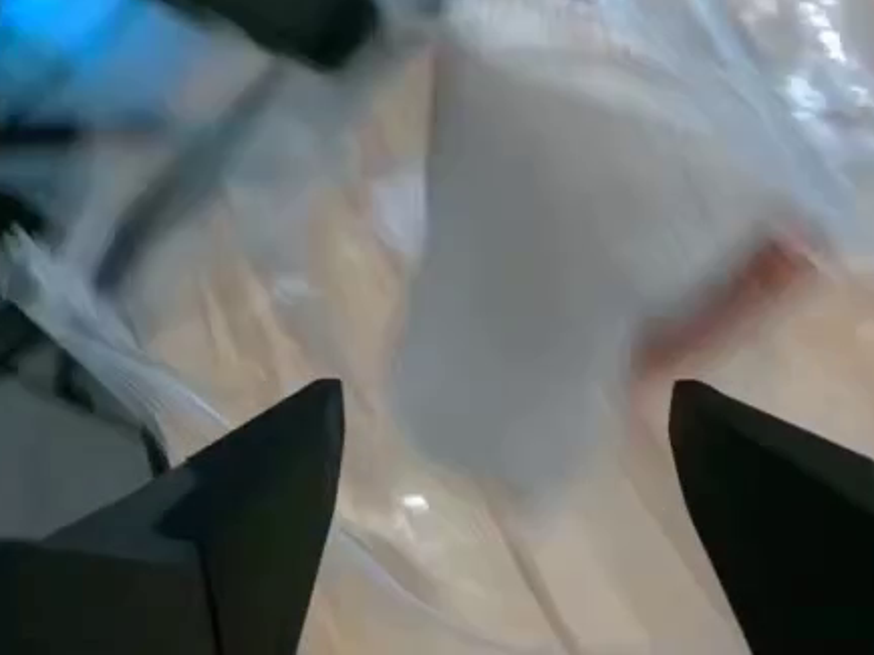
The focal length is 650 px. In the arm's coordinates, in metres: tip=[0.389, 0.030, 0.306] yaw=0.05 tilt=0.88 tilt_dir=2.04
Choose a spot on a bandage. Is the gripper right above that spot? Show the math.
Bandage: at (528, 275)
Spot straight below the gripper: (709, 533)
Error right in the image ≈ -0.096 m
Error up in the image ≈ 0.178 m
Image right, in the arm's axes = (cos(yaw), sin(yaw)) = (cos(0.05), sin(0.05)) = (0.999, 0.050)
Image up, in the arm's axes = (-sin(yaw), cos(yaw)) = (-0.050, 0.999)
Move = error right · image right + error up · image up = -0.096 · (0.999, 0.050) + 0.178 · (-0.050, 0.999) = (-0.105, 0.173) m
Goal = tip + move = (0.389, 0.030) + (-0.105, 0.173) = (0.284, 0.203) m
Distance to move = √((-0.105)² + 0.173²) = 0.202 m
Lined up (within 0.02 m)? 0.202 ≥ 0.02, so no
